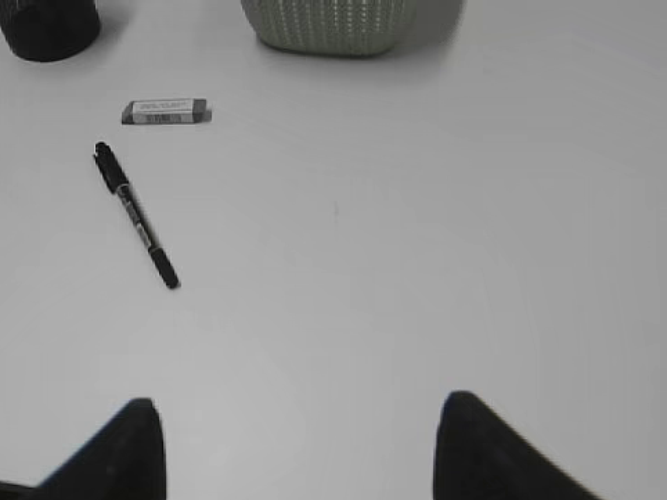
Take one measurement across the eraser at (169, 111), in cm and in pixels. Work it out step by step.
Real size ~ 6.2 cm
Endpoints: (123, 111), (205, 111)
Size in pixels = 205 - 123 = 82 px
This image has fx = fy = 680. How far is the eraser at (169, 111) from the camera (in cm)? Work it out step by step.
Distance = focal length * real size / size in pixels = 680 * 6.2 / 82 = 51.4 cm
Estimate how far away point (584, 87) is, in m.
0.496
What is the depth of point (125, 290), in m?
0.423
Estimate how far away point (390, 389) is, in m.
0.373
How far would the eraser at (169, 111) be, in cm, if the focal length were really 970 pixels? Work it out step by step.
Distance = focal length * real size / size in pixels = 970 * 6.2 / 82 = 73.3 cm
